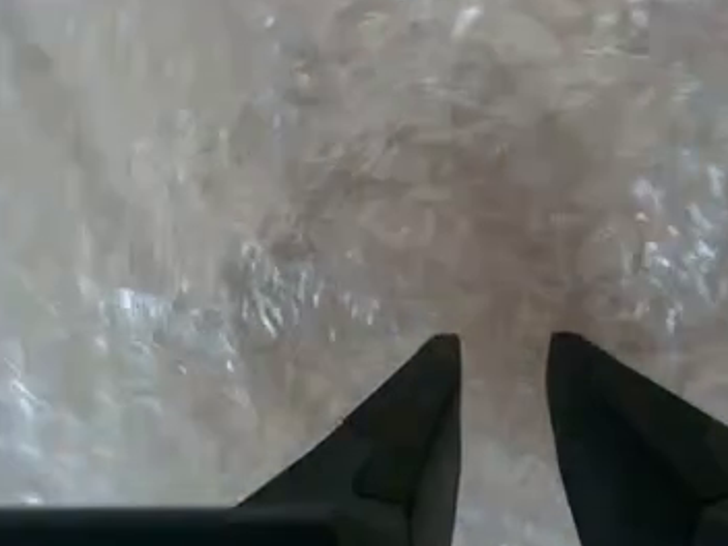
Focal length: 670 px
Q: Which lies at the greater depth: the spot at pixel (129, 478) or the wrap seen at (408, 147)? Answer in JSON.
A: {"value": "spot at pixel (129, 478)"}
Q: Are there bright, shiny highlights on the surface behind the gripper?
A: Yes, there are
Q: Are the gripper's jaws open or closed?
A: open
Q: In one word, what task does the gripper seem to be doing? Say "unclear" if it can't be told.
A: unclear
